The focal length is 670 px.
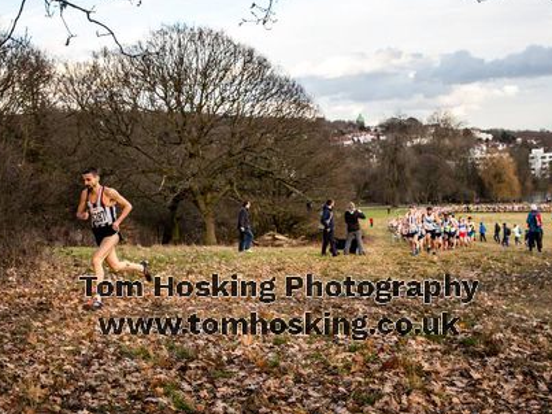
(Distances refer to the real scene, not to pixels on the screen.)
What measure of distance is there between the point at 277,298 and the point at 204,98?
22.7 m

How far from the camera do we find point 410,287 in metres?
15.5

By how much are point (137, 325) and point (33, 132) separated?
2698 cm

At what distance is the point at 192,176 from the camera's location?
34.7 metres

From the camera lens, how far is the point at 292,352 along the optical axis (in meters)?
9.23

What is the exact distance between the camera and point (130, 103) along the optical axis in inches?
1343

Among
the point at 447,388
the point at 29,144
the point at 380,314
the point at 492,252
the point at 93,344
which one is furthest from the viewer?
the point at 29,144

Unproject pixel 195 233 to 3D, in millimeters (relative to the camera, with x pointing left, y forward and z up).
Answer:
(4893, 40696, -1614)

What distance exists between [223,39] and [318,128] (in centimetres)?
939

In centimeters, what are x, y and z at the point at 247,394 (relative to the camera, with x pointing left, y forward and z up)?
(32, 745, -207)

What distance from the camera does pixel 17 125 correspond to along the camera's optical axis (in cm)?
3285

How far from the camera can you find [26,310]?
1161 centimetres

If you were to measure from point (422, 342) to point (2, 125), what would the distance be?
1000 inches

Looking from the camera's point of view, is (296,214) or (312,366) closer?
(312,366)

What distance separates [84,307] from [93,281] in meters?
2.75

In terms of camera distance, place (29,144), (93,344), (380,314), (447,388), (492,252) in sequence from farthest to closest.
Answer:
(29,144) → (492,252) → (380,314) → (93,344) → (447,388)

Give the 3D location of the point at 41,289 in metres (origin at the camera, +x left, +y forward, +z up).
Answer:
(4.89, 14.06, -1.73)

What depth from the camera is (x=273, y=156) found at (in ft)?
118

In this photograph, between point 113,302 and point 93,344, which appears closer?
point 93,344

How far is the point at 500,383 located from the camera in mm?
8137

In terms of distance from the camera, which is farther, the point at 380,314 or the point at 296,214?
the point at 296,214

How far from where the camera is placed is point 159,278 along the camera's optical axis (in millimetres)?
15004

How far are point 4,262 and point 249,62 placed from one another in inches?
867
